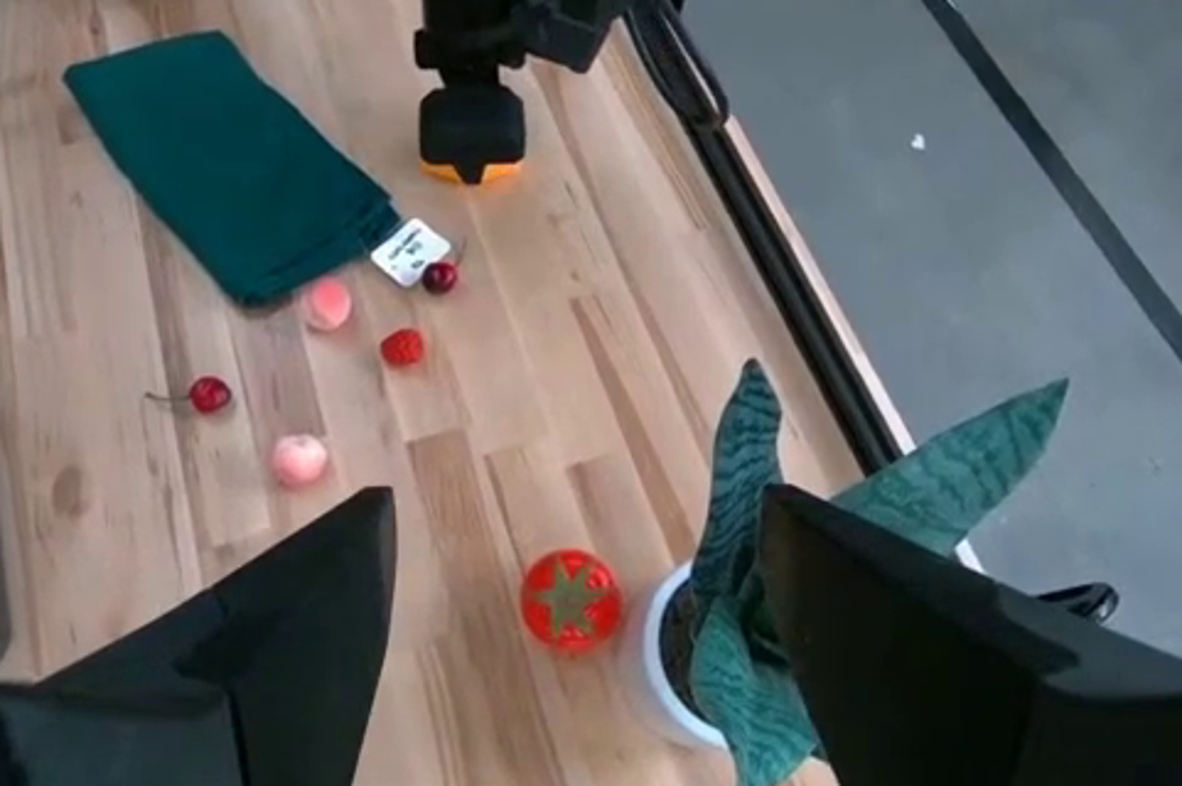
Prompt: For a two-finger grasp, how wide is the tomato at (571, 585)? A rough figure will do.
Response: Approx. 5 centimeters

Prompt: Could you work out the distance between the tomato at (571, 585) and the small white tag at (416, 246)? A rough figure will do.
Response: Approx. 26 centimeters

Prompt: Camera-wise, the small white tag or the tomato at (571, 585), which is closer?
Response: The tomato

